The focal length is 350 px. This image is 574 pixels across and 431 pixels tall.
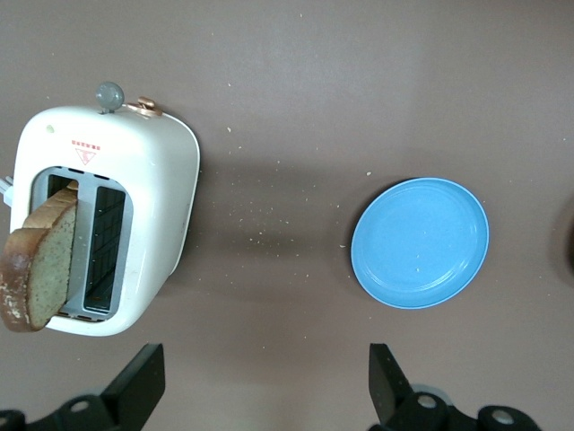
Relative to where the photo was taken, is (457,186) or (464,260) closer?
(457,186)

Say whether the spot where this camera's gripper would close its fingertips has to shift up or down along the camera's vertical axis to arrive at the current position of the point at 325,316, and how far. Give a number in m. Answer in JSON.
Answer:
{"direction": "down", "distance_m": 0.089}

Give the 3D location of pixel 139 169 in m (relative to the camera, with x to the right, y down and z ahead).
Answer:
(-0.132, -0.044, 0.303)

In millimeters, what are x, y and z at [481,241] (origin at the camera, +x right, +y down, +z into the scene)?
(277, 31, 500)

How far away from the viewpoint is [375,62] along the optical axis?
1.440 feet

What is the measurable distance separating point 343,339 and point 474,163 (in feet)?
1.080

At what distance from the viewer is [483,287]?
0.543 meters

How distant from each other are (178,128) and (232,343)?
33.6 centimetres

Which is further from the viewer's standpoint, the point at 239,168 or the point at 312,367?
the point at 312,367

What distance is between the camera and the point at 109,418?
0.098 metres

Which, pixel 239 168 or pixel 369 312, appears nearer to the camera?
pixel 239 168

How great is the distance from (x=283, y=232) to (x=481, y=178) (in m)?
0.291

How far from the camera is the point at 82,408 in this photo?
0.335ft

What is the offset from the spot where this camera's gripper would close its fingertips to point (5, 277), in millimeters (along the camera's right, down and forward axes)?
(-197, -20, 87)

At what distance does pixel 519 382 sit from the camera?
23.68 inches

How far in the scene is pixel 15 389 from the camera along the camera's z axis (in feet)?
1.819

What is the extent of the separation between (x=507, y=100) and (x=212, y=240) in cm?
44.5

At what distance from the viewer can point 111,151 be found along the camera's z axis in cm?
29.6

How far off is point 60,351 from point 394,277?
52.9 cm

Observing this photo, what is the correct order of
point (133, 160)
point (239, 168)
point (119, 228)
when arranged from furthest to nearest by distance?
1. point (239, 168)
2. point (119, 228)
3. point (133, 160)

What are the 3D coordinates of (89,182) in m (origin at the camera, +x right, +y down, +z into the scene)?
(-0.179, -0.033, 0.307)

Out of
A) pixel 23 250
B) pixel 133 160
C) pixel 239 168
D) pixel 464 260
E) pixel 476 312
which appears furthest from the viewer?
pixel 476 312

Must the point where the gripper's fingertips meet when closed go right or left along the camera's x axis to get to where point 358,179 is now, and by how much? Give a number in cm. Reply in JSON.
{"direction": "right", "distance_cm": 10.5}

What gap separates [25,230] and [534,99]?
0.591 m

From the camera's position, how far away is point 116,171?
0.301 metres

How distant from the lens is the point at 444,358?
1.898 ft

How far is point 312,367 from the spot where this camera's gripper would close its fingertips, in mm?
447
